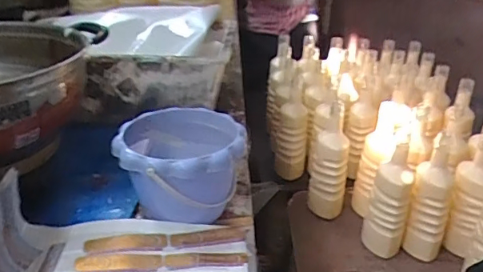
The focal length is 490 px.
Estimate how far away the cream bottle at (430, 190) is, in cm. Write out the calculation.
Edges: (443, 135), (420, 260)
Physical size ≈ 25.2 cm
Apparent size = sqrt((443 - 420)^2 + (260 - 135)^2) = 127 px
Distance = focal length * physical size / apparent size = 490 * 25.2 / 127 = 97.2 cm
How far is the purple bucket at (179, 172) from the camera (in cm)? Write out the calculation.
Edges: (110, 152), (246, 152)
Physical size ≈ 17.1 cm
Apparent size = 246 - 110 = 136 px
Distance = focal length * physical size / apparent size = 490 * 17.1 / 136 = 61.6 cm
